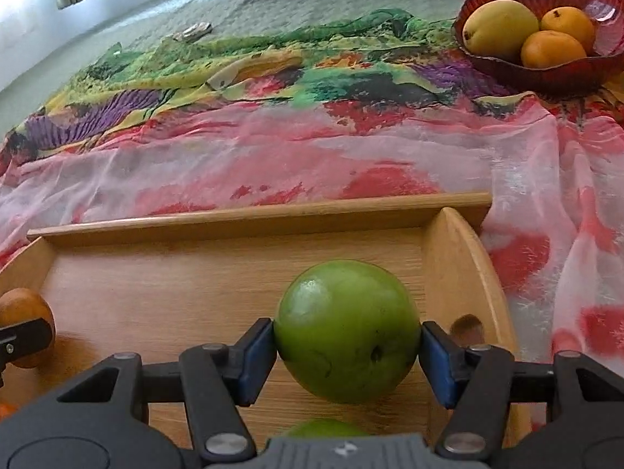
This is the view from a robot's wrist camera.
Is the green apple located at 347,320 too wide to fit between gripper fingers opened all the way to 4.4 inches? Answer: No
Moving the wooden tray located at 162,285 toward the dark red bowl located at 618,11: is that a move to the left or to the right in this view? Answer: Right
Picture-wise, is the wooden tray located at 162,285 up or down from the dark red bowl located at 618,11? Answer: Down
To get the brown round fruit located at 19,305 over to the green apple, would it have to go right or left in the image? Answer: Right
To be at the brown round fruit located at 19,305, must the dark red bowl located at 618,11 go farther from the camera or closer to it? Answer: Closer
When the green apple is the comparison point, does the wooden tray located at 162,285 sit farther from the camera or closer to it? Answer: Farther
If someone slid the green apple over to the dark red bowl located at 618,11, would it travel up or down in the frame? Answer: Up
